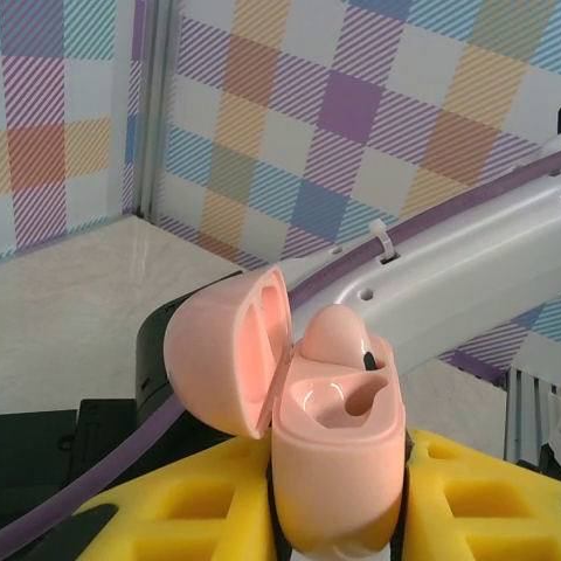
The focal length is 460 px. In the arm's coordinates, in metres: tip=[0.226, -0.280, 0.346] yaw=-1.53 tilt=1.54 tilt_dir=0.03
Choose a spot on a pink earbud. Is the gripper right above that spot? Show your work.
Pink earbud: at (336, 338)
Going straight down, the gripper lands at: (339, 455)
Error right in the image ≈ -0.008 m
Error up in the image ≈ 0.004 m
Image right, in the arm's axes = (cos(yaw), sin(yaw)) = (cos(-1.53), sin(-1.53)) = (0.041, -0.999)
Image up, in the arm's axes = (-sin(yaw), cos(yaw)) = (0.999, 0.041)
Move = error right · image right + error up · image up = -0.008 · (0.041, -0.999) + 0.004 · (0.999, 0.041) = (0.004, 0.008) m
Target = tip + move = (0.226, -0.280) + (0.004, 0.008) = (0.230, -0.272) m
Length of the move = √(0.004² + 0.008²) = 0.009 m
Lined up (within 0.02 m)? 0.009 < 0.02, so yes
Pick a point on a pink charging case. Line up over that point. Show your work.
Pink charging case: at (240, 374)
Going straight down, the gripper lands at: (339, 455)
Error right in the image ≈ -0.023 m
Error up in the image ≈ -0.016 m, ignoring height (the point only appears above the landing spot because of the viewpoint)
Image right, in the arm's axes = (cos(yaw), sin(yaw)) = (cos(-1.53), sin(-1.53)) = (0.041, -0.999)
Image up, in the arm's axes = (-sin(yaw), cos(yaw)) = (0.999, 0.041)
Move = error right · image right + error up · image up = -0.023 · (0.041, -0.999) + (-0.016) · (0.999, 0.041) = (-0.017, 0.022) m
Target = tip + move = (0.226, -0.280) + (-0.017, 0.022) = (0.209, -0.258) m
Length of the move = √((-0.017)² + 0.022²) = 0.028 m
Lined up before the move (within 0.02 m)? 0.028 ≥ 0.02, so no
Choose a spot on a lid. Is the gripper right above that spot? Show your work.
Lid: at (229, 336)
Going straight down, the gripper lands at: (339, 455)
Error right in the image ≈ -0.026 m
Error up in the image ≈ -0.014 m, ignoring height (the point only appears above the landing spot because of the viewpoint)
Image right, in the arm's axes = (cos(yaw), sin(yaw)) = (cos(-1.53), sin(-1.53)) = (0.041, -0.999)
Image up, in the arm's axes = (-sin(yaw), cos(yaw)) = (0.999, 0.041)
Move = error right · image right + error up · image up = -0.026 · (0.041, -0.999) + (-0.014) · (0.999, 0.041) = (-0.015, 0.025) m
Target = tip + move = (0.226, -0.280) + (-0.015, 0.025) = (0.211, -0.255) m
Length of the move = √((-0.015)² + 0.025²) = 0.029 m
Lined up (within 0.02 m)? 0.029 ≥ 0.02, so no
